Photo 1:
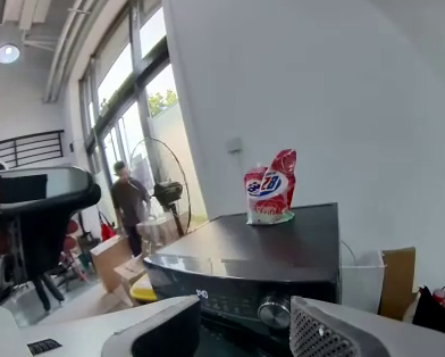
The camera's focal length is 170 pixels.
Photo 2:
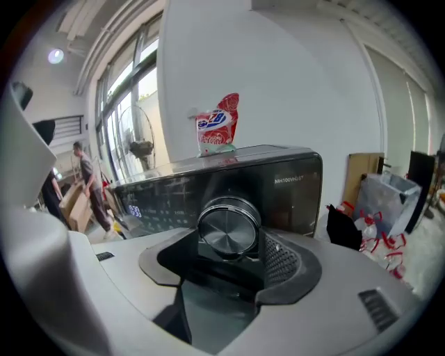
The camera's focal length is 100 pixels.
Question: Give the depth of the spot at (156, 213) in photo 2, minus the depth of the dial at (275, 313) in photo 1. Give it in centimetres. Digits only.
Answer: -10.6

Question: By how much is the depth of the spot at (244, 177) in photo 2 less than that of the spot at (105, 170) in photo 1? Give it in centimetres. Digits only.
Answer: 314.2

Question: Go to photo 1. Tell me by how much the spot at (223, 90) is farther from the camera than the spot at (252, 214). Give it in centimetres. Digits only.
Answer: 56.0

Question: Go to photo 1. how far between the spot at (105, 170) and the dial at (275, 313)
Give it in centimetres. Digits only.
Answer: 392.2

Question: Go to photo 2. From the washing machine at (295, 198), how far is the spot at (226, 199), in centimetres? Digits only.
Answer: 6.8

